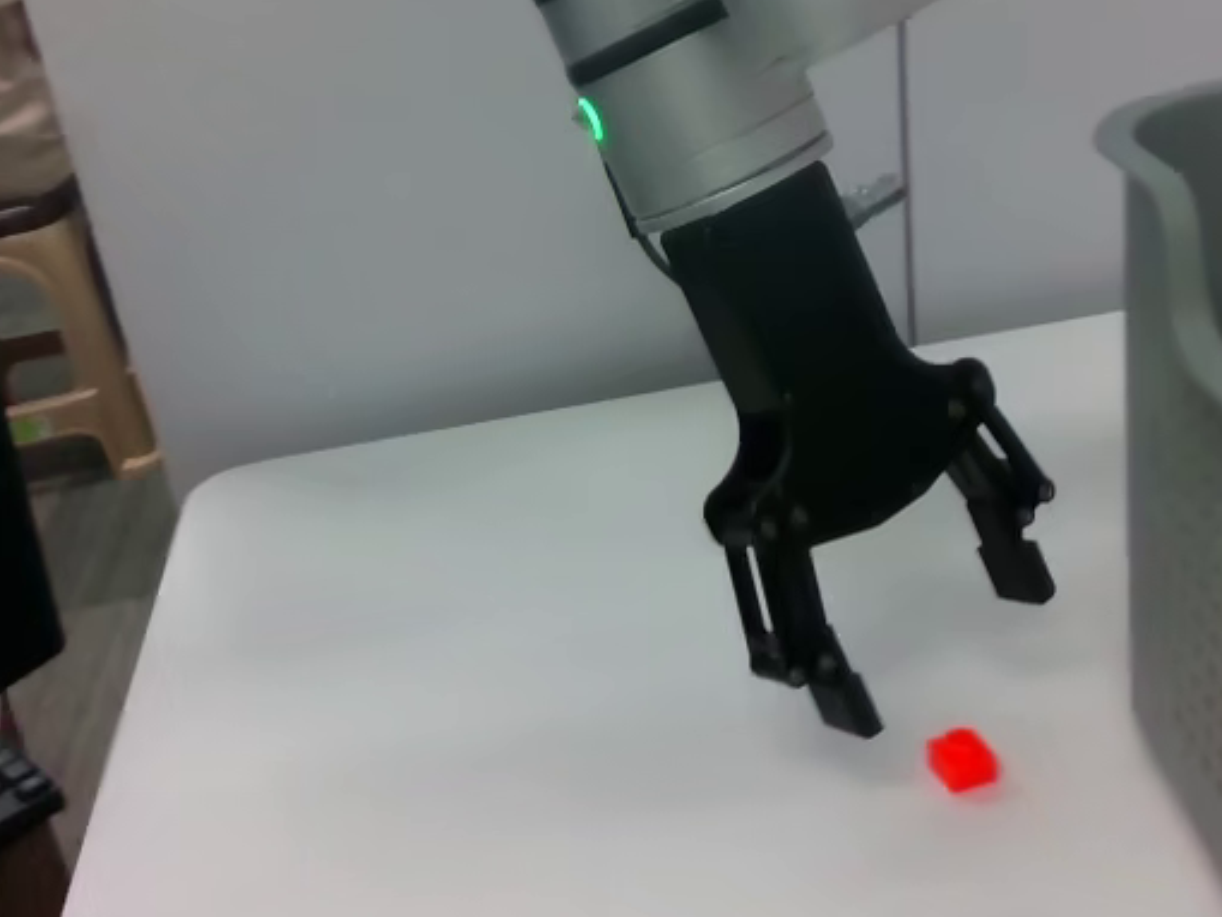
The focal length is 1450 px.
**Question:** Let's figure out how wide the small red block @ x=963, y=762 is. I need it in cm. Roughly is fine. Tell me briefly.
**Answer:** Something like 2 cm.

